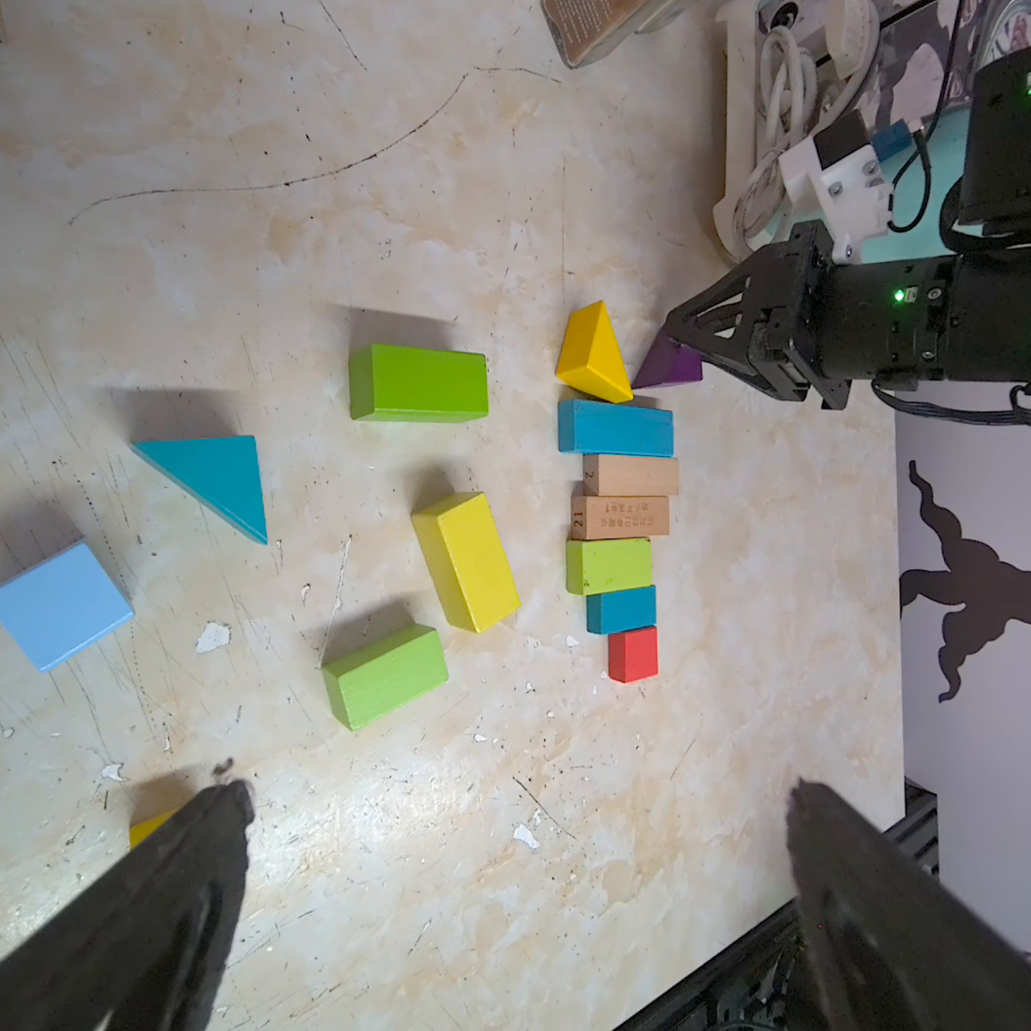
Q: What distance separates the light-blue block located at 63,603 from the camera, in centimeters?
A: 18.8 cm
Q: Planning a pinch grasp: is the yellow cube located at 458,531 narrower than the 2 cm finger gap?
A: Nope
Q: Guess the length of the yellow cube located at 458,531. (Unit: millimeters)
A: 63 mm
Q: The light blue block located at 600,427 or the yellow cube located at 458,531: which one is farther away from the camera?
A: The light blue block
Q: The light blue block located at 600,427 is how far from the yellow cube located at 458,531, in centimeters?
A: 12.4 cm
